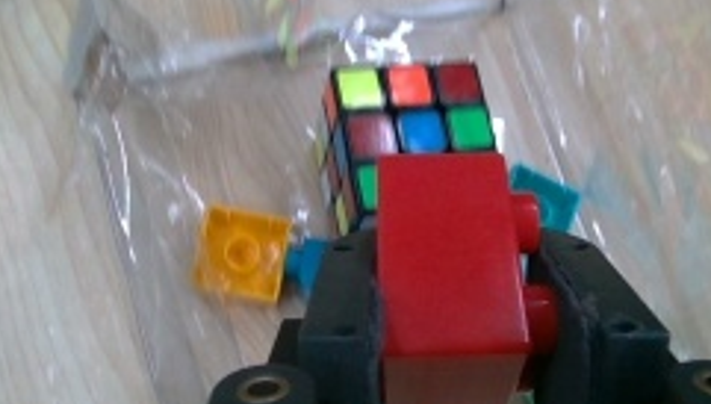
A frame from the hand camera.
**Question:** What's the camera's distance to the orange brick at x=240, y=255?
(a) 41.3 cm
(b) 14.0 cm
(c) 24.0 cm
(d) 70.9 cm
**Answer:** c

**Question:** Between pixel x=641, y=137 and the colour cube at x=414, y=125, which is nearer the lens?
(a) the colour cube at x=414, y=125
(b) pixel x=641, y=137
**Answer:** a

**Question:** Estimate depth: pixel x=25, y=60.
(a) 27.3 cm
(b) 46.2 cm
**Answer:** a

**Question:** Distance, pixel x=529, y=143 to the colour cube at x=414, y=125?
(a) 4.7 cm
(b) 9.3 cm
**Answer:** b

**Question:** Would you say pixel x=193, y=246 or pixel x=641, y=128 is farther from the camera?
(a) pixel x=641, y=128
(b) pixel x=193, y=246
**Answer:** a

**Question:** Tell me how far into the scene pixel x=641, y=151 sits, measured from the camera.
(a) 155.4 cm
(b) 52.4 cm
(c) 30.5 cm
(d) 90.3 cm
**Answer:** c

